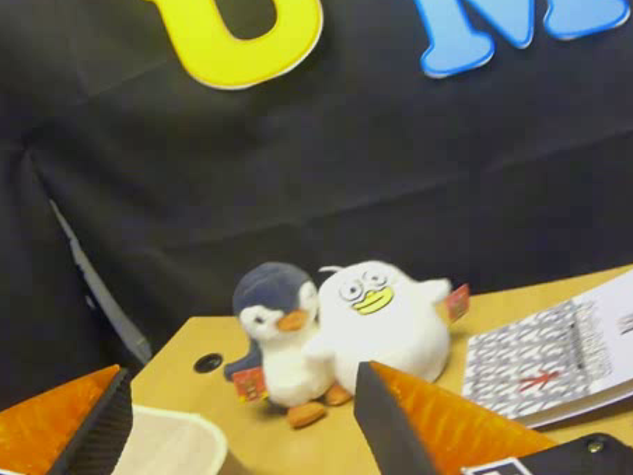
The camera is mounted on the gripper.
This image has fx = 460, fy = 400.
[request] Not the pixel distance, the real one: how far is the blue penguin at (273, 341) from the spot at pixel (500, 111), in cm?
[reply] 46.9
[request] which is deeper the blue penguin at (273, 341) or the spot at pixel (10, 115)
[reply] spot at pixel (10, 115)
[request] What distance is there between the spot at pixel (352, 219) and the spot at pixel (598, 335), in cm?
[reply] 45.9
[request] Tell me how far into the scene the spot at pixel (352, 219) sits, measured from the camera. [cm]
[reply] 76.3
